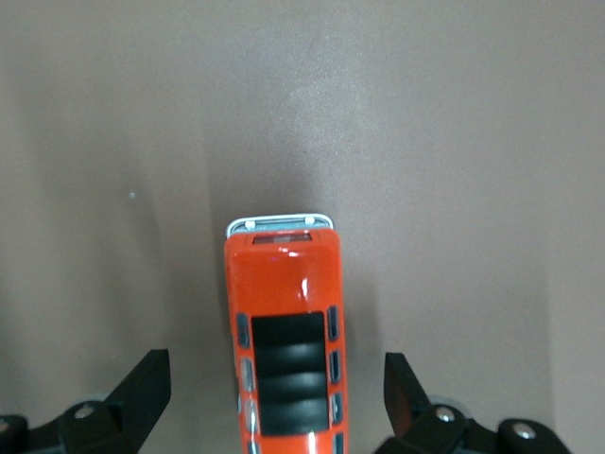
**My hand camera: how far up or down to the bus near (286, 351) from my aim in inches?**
Up by 0.6 in

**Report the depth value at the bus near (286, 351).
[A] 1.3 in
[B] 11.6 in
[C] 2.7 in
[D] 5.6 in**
D

